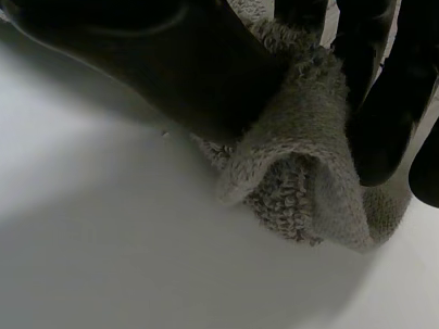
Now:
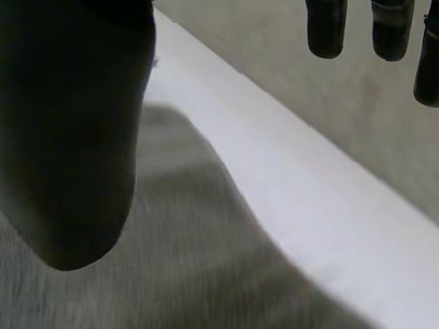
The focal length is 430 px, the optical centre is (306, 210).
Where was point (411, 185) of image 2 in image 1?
out of view
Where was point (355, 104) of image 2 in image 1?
out of view
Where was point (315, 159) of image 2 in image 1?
out of view
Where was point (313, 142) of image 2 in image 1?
out of view
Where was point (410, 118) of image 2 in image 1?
out of view
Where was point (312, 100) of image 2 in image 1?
out of view
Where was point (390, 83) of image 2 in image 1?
out of view
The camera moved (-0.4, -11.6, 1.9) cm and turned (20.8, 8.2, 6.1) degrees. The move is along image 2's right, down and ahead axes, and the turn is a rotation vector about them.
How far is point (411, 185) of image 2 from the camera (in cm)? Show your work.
Same point in image 1: out of view, so can't triangulate
Depth by eye ≈ 67.2 cm
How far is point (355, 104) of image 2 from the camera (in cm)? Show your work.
Same point in image 1: out of view, so can't triangulate
Depth by eye ≈ 69.7 cm
